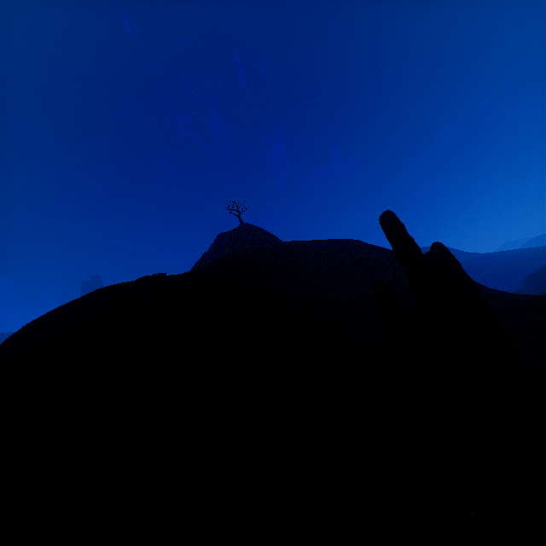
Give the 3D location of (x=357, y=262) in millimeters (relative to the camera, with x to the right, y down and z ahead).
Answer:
(7132, -896, 22938)

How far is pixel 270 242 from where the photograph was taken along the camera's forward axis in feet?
99.5

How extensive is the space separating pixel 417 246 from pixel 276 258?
14.9 m

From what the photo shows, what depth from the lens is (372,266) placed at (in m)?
22.4

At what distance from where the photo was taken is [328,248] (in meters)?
24.5

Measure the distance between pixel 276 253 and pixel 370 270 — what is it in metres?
7.96

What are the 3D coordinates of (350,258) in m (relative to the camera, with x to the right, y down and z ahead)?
(6.60, -1.20, 23.33)

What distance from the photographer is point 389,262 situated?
22.9 m

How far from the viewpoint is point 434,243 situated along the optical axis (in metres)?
4.98

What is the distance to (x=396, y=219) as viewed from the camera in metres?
4.94

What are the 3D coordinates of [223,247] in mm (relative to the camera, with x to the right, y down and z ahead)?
(-5924, -2987, 32406)

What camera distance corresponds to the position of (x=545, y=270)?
56.7m

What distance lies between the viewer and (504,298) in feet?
56.7

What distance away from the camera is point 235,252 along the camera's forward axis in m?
28.1
